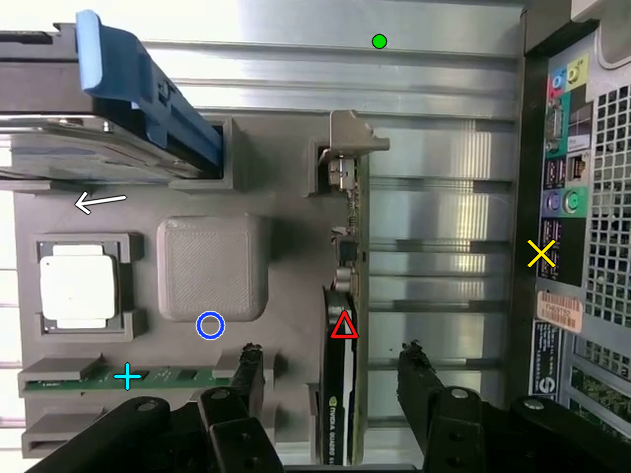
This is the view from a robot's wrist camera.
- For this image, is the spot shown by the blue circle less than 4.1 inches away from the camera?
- Nope.
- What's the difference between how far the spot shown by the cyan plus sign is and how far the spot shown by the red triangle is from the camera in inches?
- About 2.3 inches.
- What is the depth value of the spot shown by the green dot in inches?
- About 9.6 inches.
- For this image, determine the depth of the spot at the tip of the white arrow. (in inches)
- About 9.2 inches.
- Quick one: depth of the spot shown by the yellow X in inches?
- About 9.3 inches.
